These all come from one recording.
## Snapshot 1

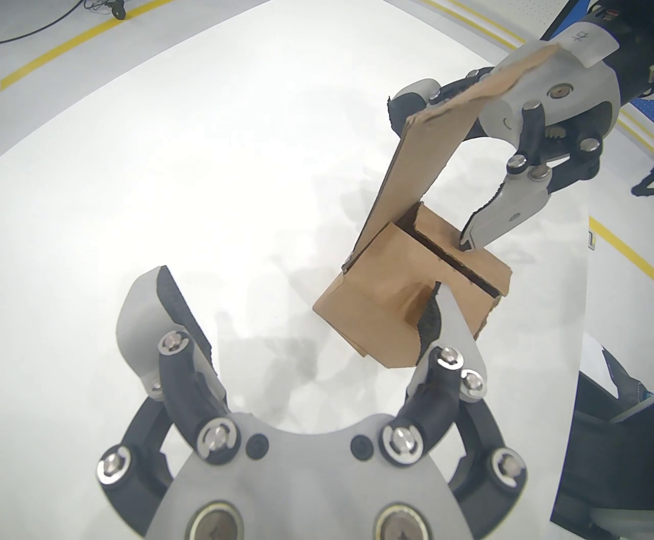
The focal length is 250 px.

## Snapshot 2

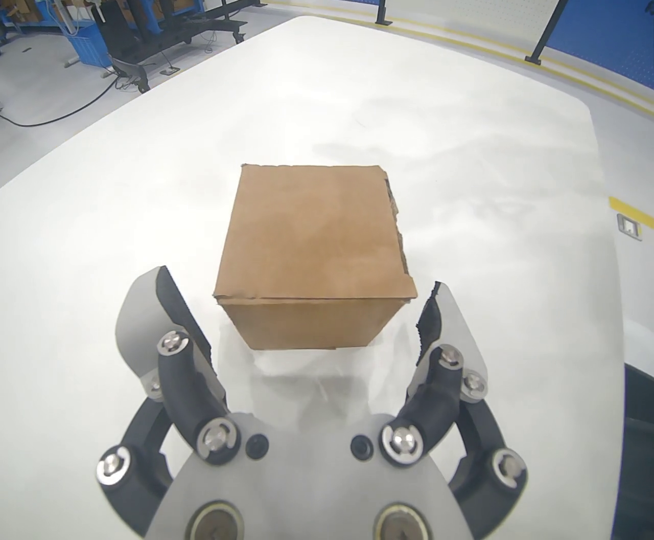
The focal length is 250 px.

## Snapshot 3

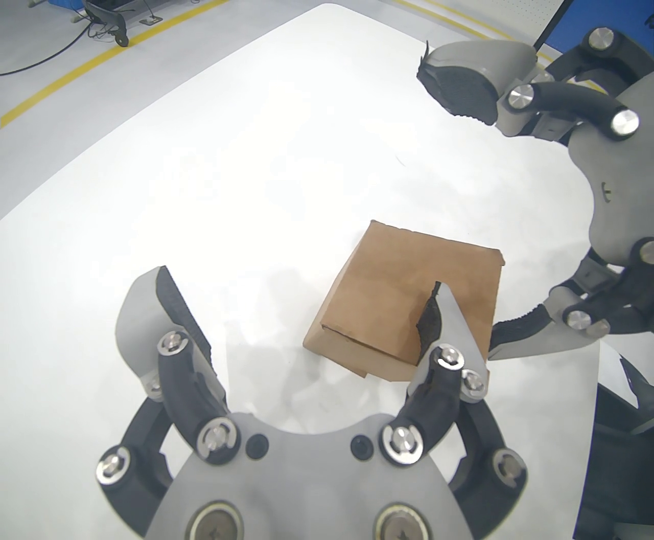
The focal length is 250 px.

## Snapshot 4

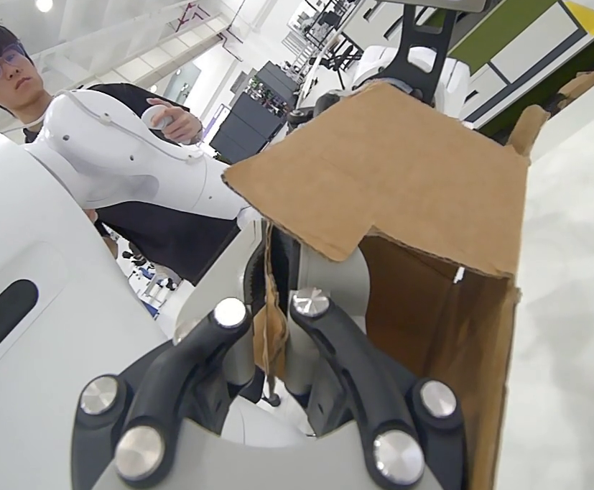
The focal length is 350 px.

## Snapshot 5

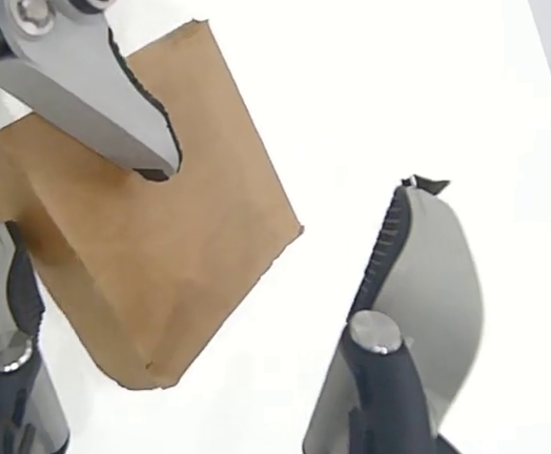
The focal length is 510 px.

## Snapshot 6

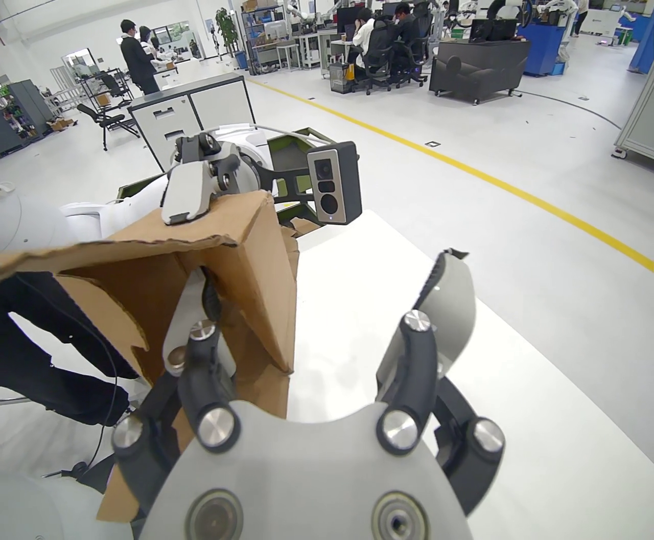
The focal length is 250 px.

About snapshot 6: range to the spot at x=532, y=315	43.7 inches
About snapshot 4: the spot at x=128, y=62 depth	195.0 inches
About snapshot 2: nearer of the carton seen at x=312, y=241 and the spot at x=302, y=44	the carton seen at x=312, y=241
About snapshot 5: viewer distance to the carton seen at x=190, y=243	5.6 inches
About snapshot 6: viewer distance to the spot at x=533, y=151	83.2 inches
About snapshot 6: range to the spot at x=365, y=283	24.4 inches
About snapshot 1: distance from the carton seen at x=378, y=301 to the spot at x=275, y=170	7.2 inches
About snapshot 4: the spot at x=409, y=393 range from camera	2.9 inches
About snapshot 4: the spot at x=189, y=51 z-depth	206.5 inches
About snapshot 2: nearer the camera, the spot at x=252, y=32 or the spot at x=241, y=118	the spot at x=241, y=118
